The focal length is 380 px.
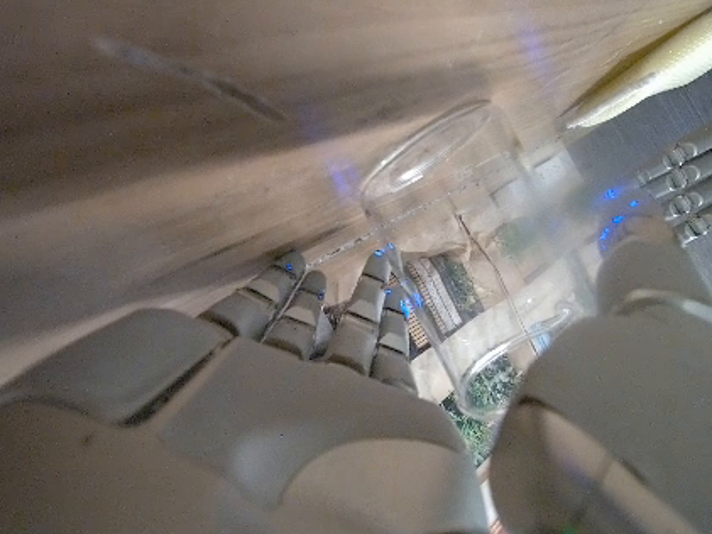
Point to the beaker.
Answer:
[476, 245]

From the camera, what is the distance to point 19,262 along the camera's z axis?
67 mm

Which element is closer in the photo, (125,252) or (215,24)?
(215,24)

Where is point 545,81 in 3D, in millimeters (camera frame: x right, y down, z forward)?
(80, -72, 156)

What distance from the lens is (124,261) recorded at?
88mm

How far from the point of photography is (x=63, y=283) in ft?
0.270

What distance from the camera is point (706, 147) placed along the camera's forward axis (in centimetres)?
31.8

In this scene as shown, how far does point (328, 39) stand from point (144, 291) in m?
0.092

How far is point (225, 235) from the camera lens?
111mm

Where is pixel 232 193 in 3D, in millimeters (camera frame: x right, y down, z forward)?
(-28, -16, 88)

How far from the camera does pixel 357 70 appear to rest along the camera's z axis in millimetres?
70

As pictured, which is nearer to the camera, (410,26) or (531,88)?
(410,26)

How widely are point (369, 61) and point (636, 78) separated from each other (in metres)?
0.236

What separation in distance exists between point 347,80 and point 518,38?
0.057m

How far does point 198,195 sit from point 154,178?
0.014 m

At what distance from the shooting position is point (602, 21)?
0.408 ft

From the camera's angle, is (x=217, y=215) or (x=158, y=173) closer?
(x=158, y=173)

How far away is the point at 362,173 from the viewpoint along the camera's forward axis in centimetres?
12.8
